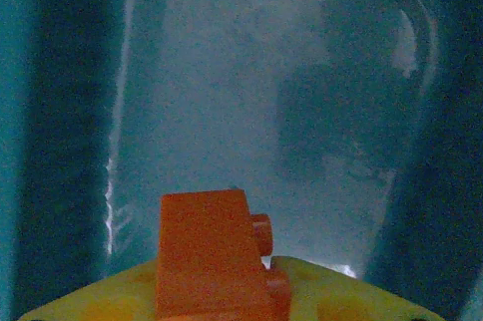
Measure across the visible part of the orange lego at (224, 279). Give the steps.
True span ≈ 2.5 cm
Edge pixels: (157, 279), (286, 279)
Apparent span = 286 − 157 = 129 px
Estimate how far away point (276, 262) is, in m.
0.086
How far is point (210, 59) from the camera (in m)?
0.167
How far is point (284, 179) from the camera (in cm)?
17.1
